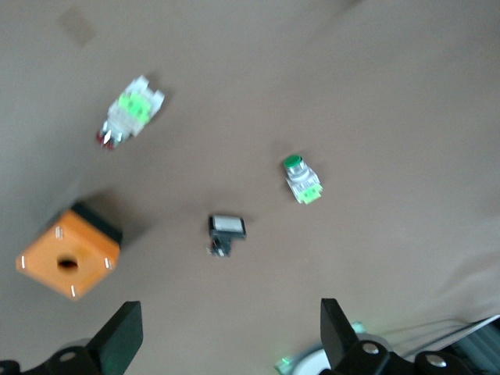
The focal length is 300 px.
The left-right offset of the orange block with respect to the end effector is 0.190m to the left.
The range from the camera to the orange block is 0.339m.
